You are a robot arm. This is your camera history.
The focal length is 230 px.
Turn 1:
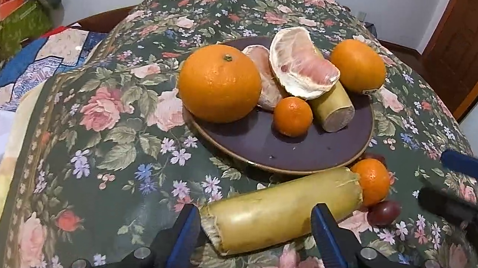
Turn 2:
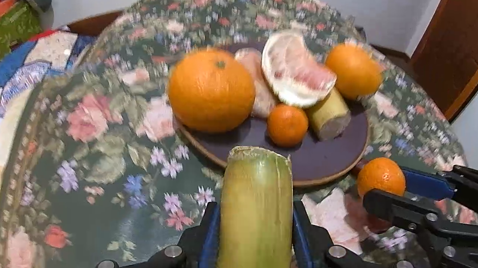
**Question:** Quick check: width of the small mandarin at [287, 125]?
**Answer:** about 0.034 m

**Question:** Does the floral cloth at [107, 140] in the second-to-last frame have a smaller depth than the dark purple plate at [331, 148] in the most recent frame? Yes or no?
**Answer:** yes

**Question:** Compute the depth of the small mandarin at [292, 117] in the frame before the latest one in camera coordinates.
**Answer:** about 0.182 m

